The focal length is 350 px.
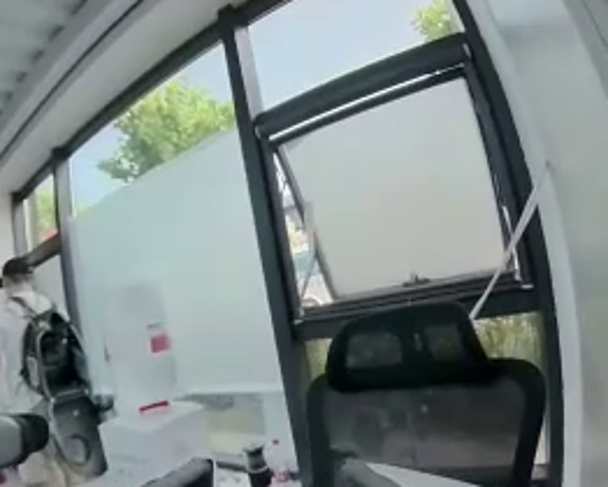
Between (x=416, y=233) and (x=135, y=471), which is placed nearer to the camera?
(x=135, y=471)

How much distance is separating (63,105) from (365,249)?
6.537 ft

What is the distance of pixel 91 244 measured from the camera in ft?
6.78

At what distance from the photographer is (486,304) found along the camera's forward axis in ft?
3.43

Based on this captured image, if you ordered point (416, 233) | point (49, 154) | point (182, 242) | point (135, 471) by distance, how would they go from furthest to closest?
point (49, 154)
point (182, 242)
point (416, 233)
point (135, 471)

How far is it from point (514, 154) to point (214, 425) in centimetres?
171.9

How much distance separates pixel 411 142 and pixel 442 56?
32.0 centimetres

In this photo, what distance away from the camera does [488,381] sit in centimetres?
60.8

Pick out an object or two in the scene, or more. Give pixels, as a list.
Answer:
- backpack (33,344)

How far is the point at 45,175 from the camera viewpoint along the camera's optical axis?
2473 millimetres

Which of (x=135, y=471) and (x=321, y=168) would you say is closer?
(x=135, y=471)

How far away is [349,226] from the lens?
1.44 metres

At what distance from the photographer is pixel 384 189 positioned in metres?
1.36

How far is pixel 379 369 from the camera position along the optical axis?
0.72m

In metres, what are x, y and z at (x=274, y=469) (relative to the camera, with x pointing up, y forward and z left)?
(-0.927, 1.255, 0.104)

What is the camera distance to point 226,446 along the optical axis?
1.54 meters

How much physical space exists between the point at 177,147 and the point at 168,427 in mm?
1370

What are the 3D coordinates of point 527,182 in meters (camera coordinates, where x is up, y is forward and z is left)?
(0.195, 0.978, -0.666)
